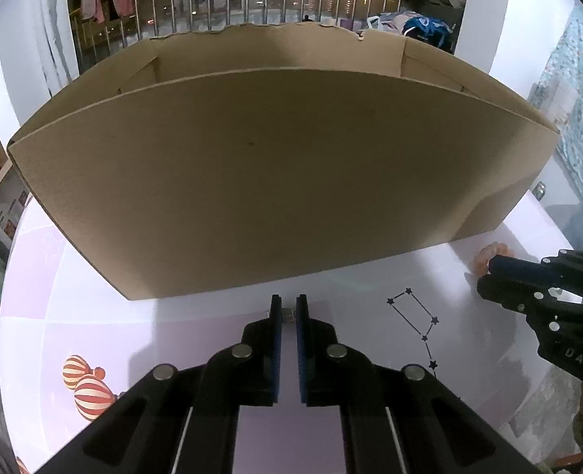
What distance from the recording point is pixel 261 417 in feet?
0.329

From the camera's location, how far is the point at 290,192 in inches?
3.50

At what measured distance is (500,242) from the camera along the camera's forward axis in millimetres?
174

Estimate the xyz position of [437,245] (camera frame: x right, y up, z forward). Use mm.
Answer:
(110, -6, 167)

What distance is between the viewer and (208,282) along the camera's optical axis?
0.129 metres

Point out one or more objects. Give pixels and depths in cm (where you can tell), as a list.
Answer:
- open cardboard box [271,177]: 8.1 cm
- bracelet [488,253]

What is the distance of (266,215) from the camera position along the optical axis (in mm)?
96

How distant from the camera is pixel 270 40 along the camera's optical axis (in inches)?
7.93

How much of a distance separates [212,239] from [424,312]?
0.424 ft

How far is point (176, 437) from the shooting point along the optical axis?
0.047 meters

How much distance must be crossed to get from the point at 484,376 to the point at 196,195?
191 millimetres

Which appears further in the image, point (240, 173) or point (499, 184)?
point (499, 184)

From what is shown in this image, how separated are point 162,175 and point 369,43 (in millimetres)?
285

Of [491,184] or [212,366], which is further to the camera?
[491,184]

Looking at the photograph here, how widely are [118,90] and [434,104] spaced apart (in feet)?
0.583

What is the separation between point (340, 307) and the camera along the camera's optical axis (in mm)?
138

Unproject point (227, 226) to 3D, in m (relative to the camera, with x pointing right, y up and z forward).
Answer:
(-0.025, 0.004, 0.096)

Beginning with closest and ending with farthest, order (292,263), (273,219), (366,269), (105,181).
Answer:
(105,181), (273,219), (292,263), (366,269)
